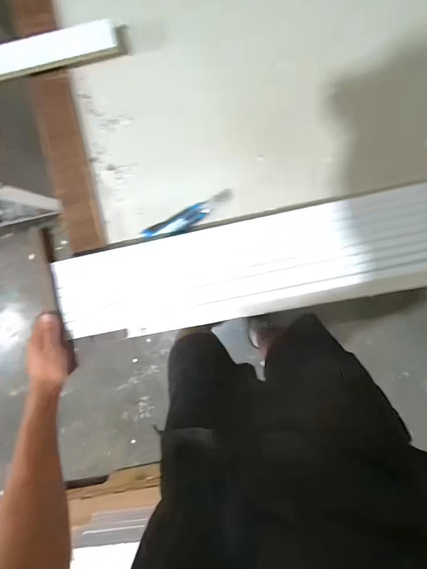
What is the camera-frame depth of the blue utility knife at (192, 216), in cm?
62.4
